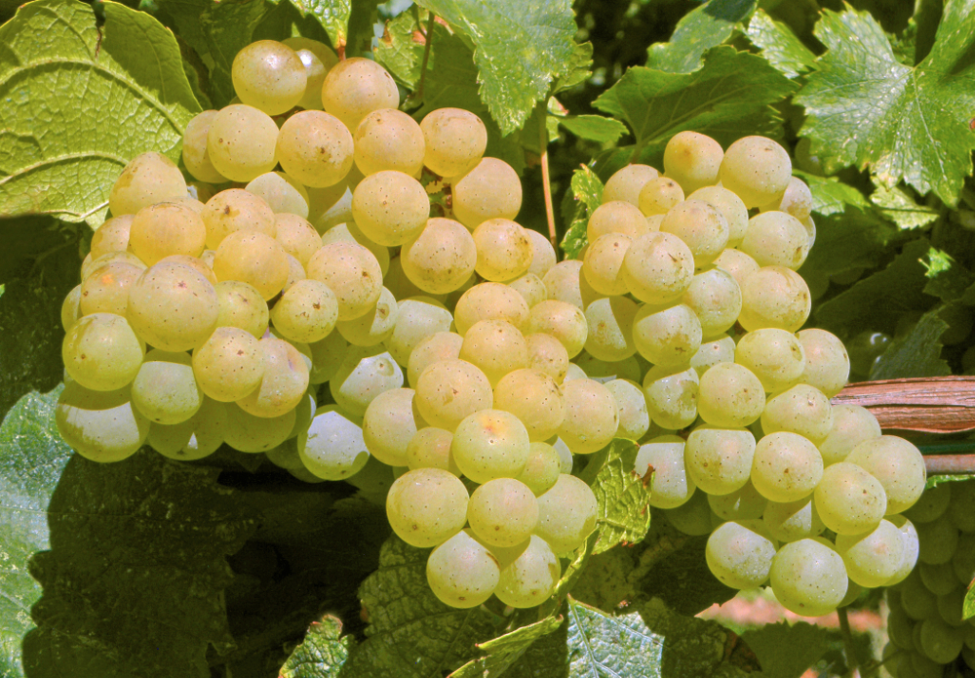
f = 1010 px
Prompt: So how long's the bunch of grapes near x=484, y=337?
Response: I'd guess 17.1 cm.

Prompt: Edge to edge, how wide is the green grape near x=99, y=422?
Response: 1.7 cm or so.

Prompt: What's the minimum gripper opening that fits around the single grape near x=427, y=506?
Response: Somewhere near 1.5 cm.

